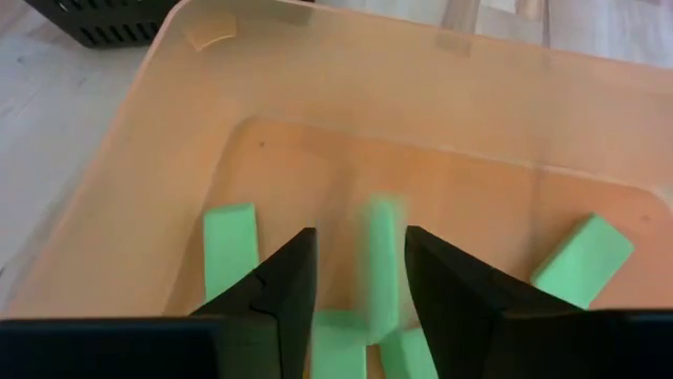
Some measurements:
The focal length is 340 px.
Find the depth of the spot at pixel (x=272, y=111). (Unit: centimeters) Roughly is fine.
19 cm
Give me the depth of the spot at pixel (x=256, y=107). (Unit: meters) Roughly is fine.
0.19 m
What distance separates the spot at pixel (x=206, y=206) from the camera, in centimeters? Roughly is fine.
16 cm
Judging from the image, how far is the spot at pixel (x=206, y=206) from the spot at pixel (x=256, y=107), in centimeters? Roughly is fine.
6 cm
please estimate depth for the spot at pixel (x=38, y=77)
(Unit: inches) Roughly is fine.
7 in
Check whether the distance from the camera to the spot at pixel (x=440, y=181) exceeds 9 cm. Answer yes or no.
yes
